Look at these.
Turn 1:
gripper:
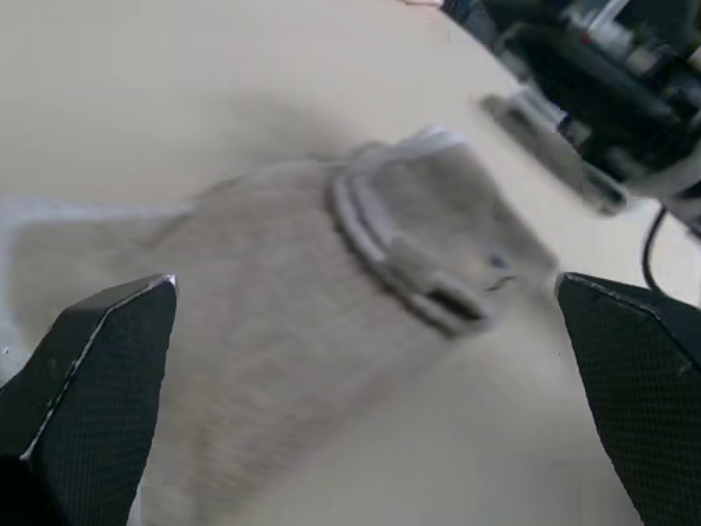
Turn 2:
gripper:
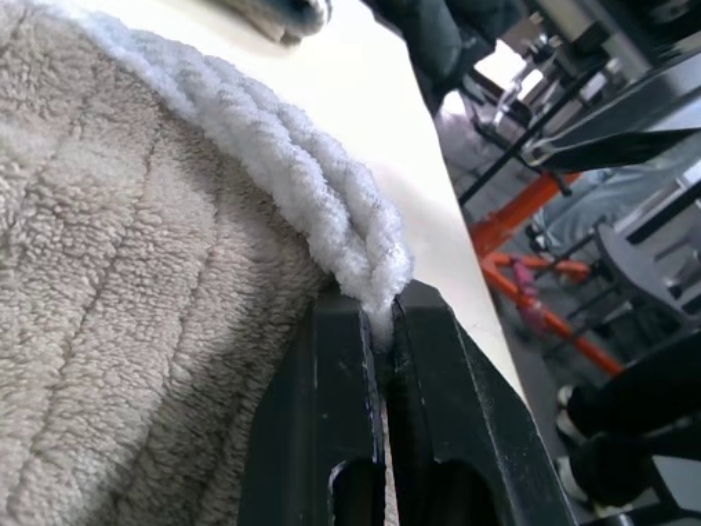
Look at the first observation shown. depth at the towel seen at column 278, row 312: 8.0 inches.
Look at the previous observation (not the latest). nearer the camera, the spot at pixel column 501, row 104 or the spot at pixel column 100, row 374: The spot at pixel column 100, row 374.
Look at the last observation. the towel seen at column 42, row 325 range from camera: 2.8 inches.
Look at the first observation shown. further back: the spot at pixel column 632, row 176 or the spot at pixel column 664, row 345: The spot at pixel column 632, row 176.
